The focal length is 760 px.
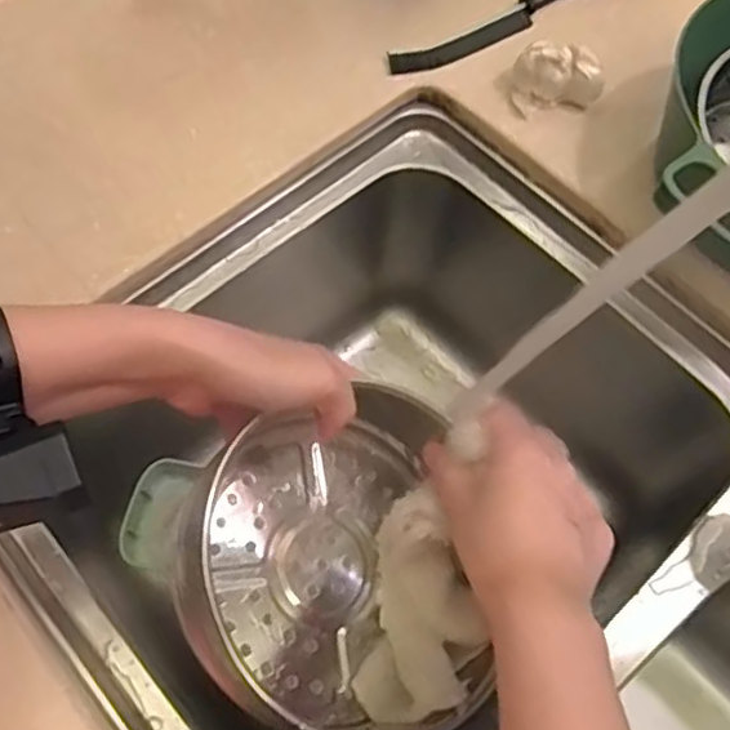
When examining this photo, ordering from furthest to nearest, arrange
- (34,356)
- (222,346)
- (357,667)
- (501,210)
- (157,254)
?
(501,210), (157,254), (357,667), (222,346), (34,356)

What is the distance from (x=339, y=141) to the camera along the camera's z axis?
0.552 metres

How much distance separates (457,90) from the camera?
573 millimetres

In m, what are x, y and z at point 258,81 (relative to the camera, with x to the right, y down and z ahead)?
(-0.078, -0.207, 0.560)

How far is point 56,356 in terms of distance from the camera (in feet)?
1.012

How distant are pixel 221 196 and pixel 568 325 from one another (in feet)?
0.910

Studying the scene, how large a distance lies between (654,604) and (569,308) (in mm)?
215

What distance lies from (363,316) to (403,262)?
6.3cm

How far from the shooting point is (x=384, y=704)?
0.382 meters

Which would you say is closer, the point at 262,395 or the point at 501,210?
the point at 262,395

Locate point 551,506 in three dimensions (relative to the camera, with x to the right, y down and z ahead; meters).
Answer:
(0.085, 0.065, 0.352)

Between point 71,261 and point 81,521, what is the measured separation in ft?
0.632

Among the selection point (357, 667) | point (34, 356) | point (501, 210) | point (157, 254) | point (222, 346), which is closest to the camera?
point (34, 356)

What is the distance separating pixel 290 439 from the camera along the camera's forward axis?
16.81 inches

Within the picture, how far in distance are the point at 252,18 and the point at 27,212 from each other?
23.5 centimetres

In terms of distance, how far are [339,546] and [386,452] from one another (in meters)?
0.066

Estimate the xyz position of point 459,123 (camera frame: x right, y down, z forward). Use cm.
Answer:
(6.9, -17.7, 56.7)

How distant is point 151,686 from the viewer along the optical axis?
0.399m

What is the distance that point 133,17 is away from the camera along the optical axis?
0.578m

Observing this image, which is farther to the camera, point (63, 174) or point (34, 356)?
point (63, 174)

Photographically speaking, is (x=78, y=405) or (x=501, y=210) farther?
(x=501, y=210)

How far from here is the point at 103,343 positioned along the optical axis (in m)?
0.318

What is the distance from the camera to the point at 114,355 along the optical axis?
32.1 centimetres
